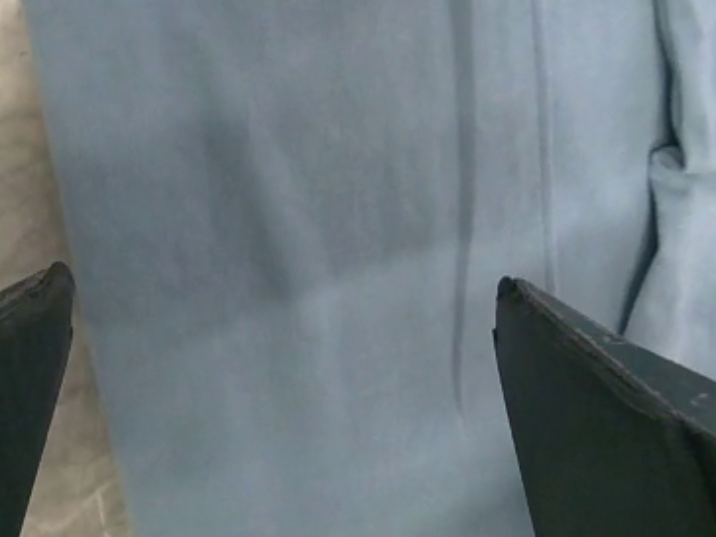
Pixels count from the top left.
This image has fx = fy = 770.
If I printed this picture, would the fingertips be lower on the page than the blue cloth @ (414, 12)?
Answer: yes
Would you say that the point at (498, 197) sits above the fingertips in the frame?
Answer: yes
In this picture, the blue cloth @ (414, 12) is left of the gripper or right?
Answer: right
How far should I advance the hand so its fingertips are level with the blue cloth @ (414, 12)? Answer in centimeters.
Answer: 8.3 cm
